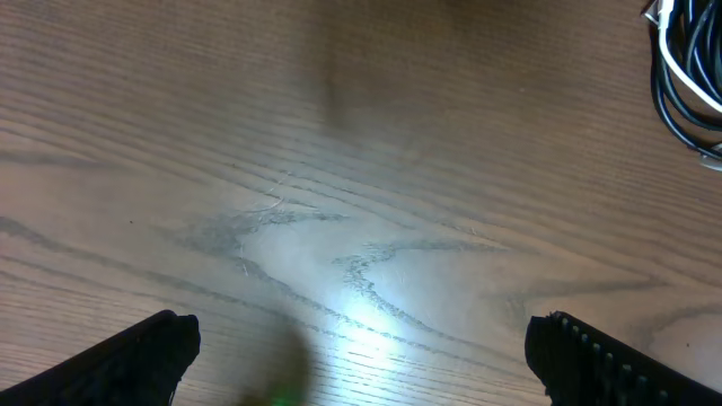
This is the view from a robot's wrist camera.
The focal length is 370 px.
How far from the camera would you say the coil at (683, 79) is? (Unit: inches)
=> Somewhere near 7.9 in.
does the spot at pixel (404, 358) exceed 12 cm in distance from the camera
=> yes
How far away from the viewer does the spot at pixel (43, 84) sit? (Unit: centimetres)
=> That's 21.6 cm.
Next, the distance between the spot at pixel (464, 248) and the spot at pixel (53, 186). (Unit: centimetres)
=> My estimate is 26.8 cm.
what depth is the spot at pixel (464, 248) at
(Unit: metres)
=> That's 0.240 m.
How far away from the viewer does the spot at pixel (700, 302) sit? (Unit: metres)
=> I'd say 0.248 m.
